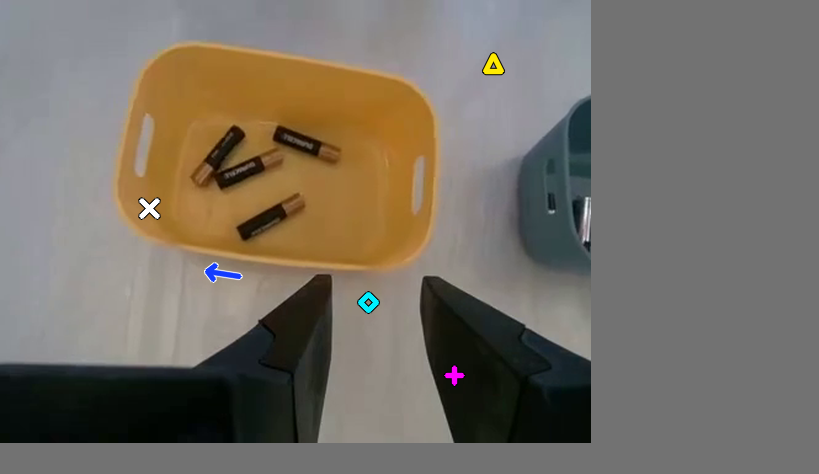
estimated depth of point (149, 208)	21.7 cm
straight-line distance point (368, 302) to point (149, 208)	13.7 cm
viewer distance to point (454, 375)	7.8 cm
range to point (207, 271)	24.2 cm
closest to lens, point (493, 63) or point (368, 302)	point (368, 302)
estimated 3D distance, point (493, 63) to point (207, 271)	25.0 cm
